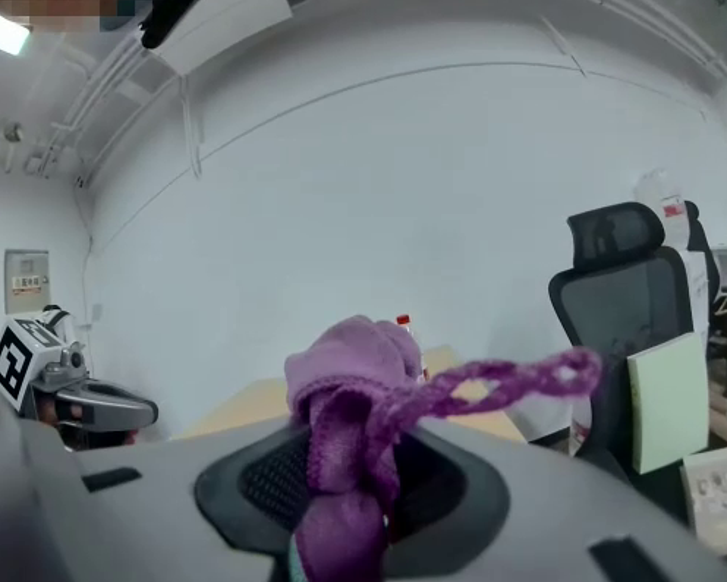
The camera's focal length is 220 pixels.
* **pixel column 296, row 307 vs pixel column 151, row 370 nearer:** pixel column 296, row 307
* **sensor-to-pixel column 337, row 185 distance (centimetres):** 100.0
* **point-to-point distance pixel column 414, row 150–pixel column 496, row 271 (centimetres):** 67.0
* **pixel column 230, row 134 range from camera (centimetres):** 109.4
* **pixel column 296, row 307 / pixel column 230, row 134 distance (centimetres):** 117.2
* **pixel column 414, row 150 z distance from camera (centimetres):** 94.6
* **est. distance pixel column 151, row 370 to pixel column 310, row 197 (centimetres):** 173.8
